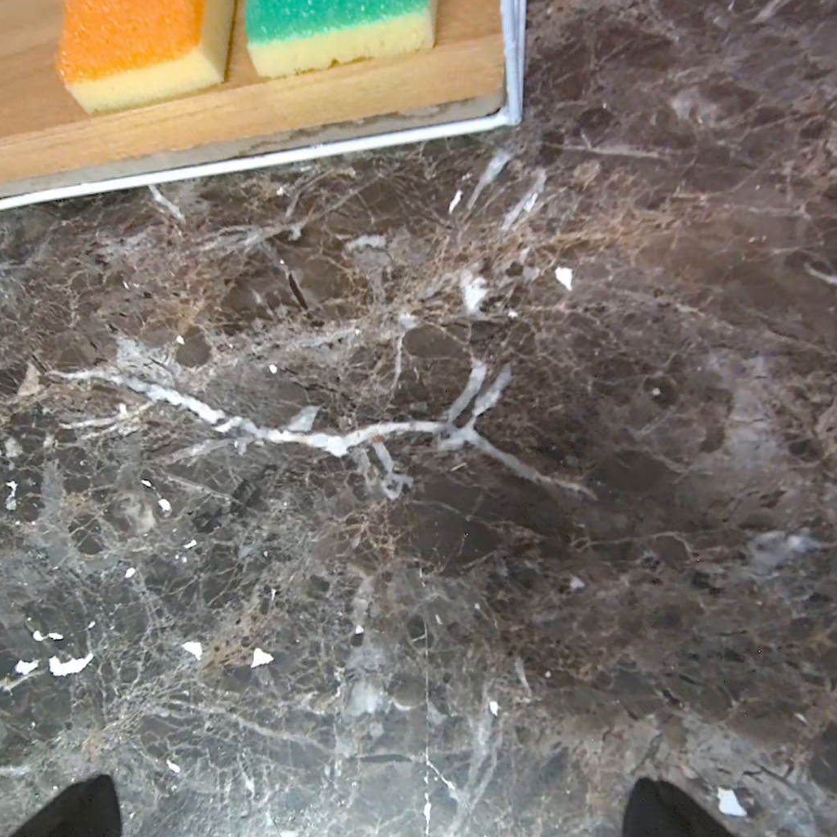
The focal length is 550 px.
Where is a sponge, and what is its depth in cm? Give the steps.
Location: (143, 49)
Endpoints: (58, 54), (227, 54)
Size in the image = 227 - 58 = 169 px
Actual size ≈ 7.1 cm
Depth = focal length × actual size / size in the image = 550 × 7.1 / 169 = 23.1 cm
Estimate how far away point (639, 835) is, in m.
0.090
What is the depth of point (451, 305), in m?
0.198
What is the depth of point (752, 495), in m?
0.163
